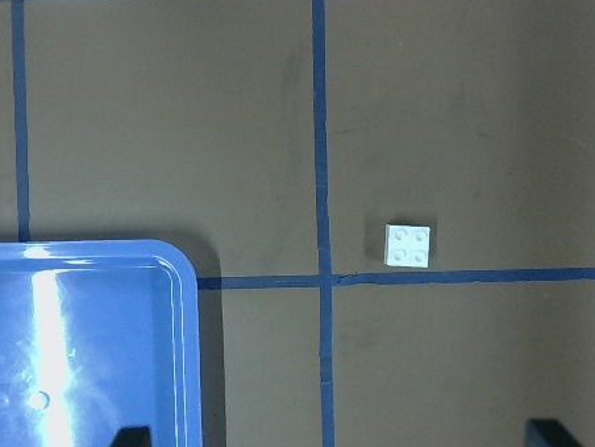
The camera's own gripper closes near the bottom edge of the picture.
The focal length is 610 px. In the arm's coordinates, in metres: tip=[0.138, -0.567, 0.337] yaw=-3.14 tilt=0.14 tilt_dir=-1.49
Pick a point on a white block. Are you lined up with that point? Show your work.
White block: pixel (408, 243)
Where the gripper would land: (311, 297)
Gap right in the picture ≈ 0.076 m
Gap up in the picture ≈ 0.043 m
Picture right, in the arm's axes = (cos(yaw), sin(yaw)) = (cos(-3.14), sin(-3.14)) = (-1.000, -0.002)
Picture up, in the arm's axes = (-sin(yaw), cos(yaw)) = (0.002, -1.000)
Move = gap right × picture right + gap up × picture up = 0.076 × (-1.000, -0.002) + 0.043 × (0.002, -1.000) = (-0.076, -0.043) m
Goal = tip + move = (0.138, -0.567) + (-0.076, -0.043) = (0.062, -0.610) m
Distance to move = √((-0.076)² + (-0.043)²) = 0.087 m
Lined up (within 0.02 m)? 0.087 ≥ 0.02, so no
